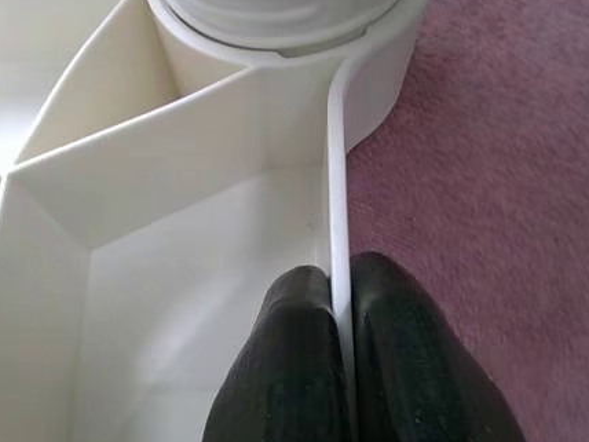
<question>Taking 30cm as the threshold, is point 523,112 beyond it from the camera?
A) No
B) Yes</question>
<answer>A</answer>
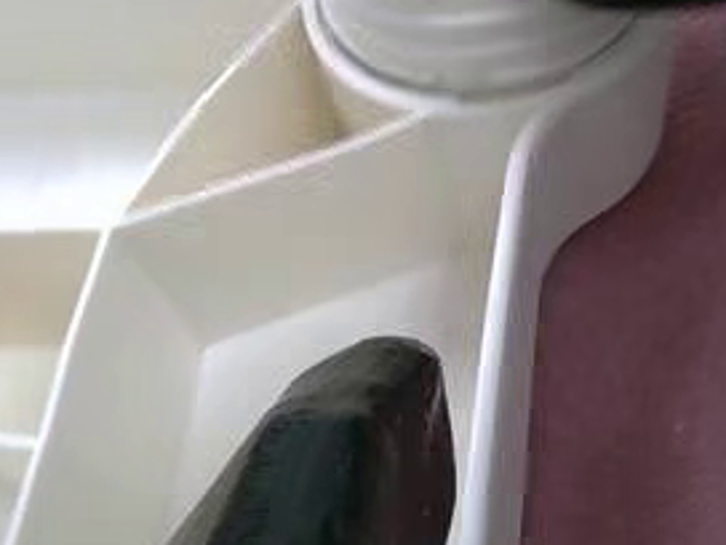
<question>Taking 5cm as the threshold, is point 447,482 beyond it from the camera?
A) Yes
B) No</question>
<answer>A</answer>
